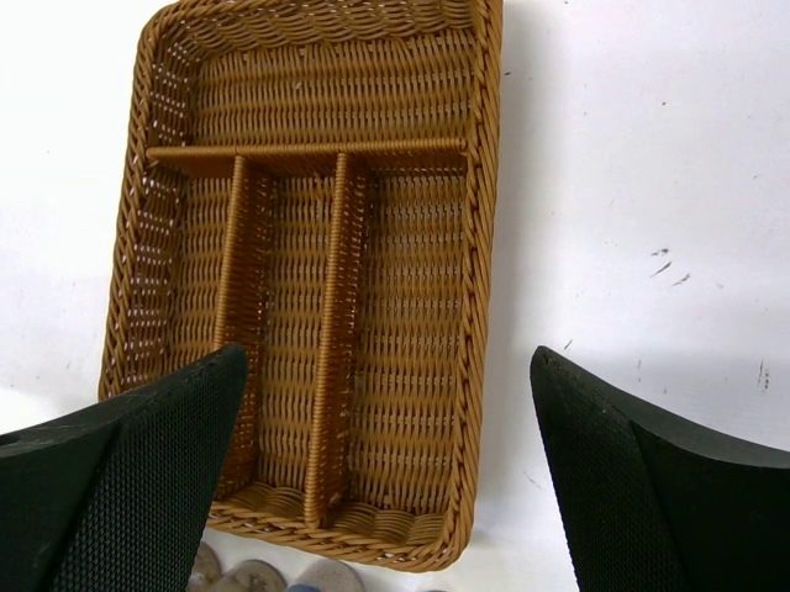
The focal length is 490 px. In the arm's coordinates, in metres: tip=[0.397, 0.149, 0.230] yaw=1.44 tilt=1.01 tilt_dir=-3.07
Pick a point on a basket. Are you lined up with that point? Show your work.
Basket: pixel (305, 218)
Where the gripper would land if lowered straight down: (474, 351)
Error right in the picture ≈ -0.144 m
Error up in the picture ≈ 0.105 m
Picture right, in the arm's axes = (cos(yaw), sin(yaw)) = (cos(1.44), sin(1.44)) = (0.130, 0.991)
Picture up, in the arm's axes = (-sin(yaw), cos(yaw)) = (-0.991, 0.130)
Move = error right × picture right + error up × picture up = -0.144 × (0.130, 0.991) + 0.105 × (-0.991, 0.130) = (-0.123, -0.129) m
Goal = tip + move = (0.397, 0.149) + (-0.123, -0.129) = (0.274, 0.020) m
Distance to move = √((-0.123)² + (-0.129)²) = 0.178 m
Lined up (within 0.02 m)? 0.178 ≥ 0.02, so no
